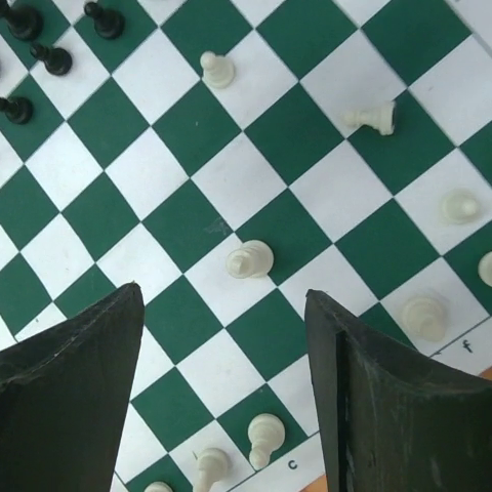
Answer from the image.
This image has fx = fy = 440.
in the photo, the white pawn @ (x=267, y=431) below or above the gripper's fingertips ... Below.
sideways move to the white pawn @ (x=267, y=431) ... Right: 0.8 inches.
